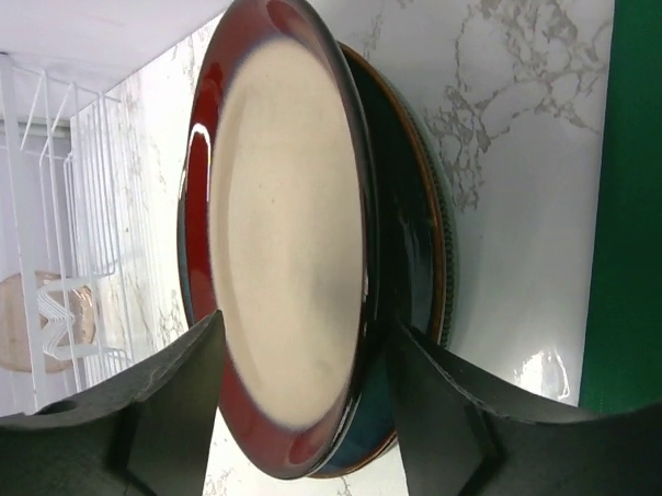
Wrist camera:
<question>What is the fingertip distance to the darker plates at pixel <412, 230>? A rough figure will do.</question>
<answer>5cm away.</answer>
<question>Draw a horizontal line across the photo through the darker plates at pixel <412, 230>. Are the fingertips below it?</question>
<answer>Yes.</answer>
